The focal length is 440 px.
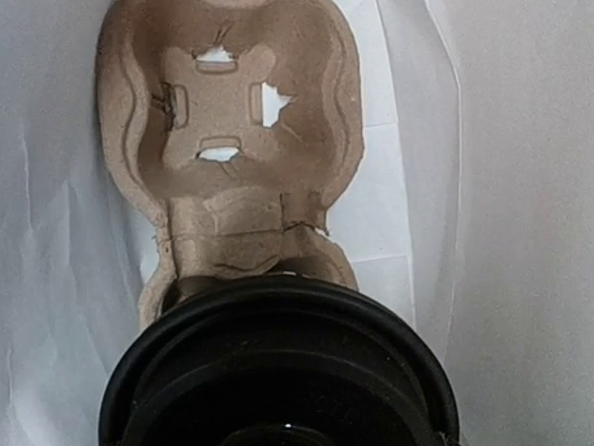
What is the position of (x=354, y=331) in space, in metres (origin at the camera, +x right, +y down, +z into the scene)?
(0.012, 0.021, 0.086)

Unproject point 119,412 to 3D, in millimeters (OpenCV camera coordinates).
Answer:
(-37, 40, 83)

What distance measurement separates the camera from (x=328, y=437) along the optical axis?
7.4cm

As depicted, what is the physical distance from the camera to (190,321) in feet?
0.276

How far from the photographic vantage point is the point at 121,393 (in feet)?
0.272

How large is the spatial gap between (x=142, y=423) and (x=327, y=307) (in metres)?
0.042

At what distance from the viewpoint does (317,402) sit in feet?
0.241

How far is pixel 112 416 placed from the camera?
0.269 feet

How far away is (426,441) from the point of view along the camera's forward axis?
0.241 ft

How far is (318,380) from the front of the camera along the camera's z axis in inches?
2.87

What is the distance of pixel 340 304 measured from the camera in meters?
0.086

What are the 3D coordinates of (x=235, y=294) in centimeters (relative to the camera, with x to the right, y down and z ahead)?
(-1.2, 1.4, 8.5)

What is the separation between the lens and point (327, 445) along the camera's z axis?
0.238ft

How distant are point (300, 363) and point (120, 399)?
4.1 centimetres

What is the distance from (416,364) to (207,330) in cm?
4.5
